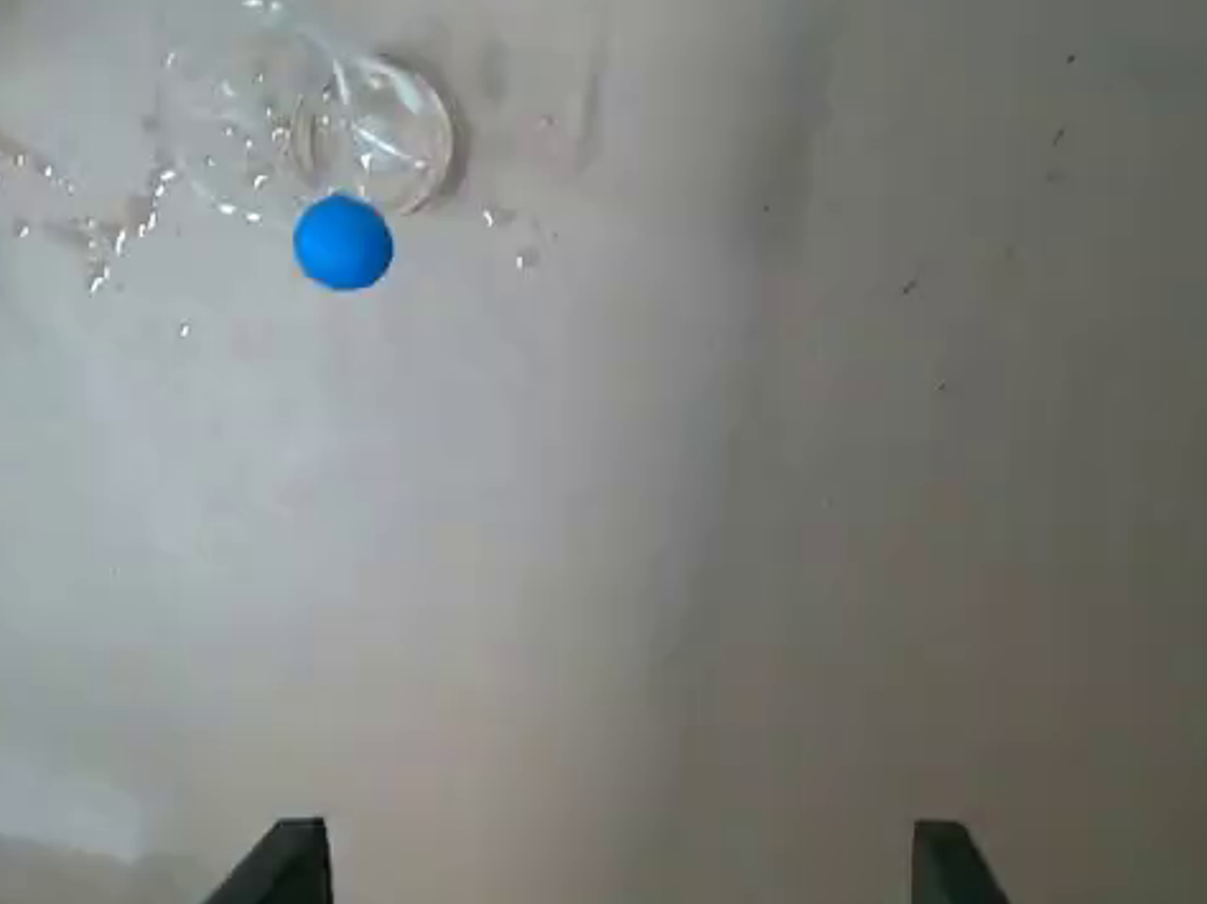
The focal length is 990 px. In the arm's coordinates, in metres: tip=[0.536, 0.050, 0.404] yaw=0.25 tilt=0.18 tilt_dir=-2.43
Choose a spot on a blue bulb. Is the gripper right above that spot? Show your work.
Blue bulb: at (342, 238)
Spot straight below the gripper: (789, 443)
Error right in the image: about -0.145 m
Error up in the image: about 0.103 m
Image right, in the arm's axes = (cos(yaw), sin(yaw)) = (cos(0.25), sin(0.25)) = (0.969, 0.247)
Image up, in the arm's axes = (-sin(yaw), cos(yaw)) = (-0.247, 0.969)
Move = error right * image right + error up * image up = -0.145 * (0.969, 0.247) + 0.103 * (-0.247, 0.969) = (-0.166, 0.064) m
Target = tip + move = (0.536, 0.050) + (-0.166, 0.064) = (0.370, 0.114) m
Length of the move = sqrt((-0.166)^2 + 0.064^2) = 0.178 m
Lined up (within 0.02 m)? 0.178 >= 0.02, so no
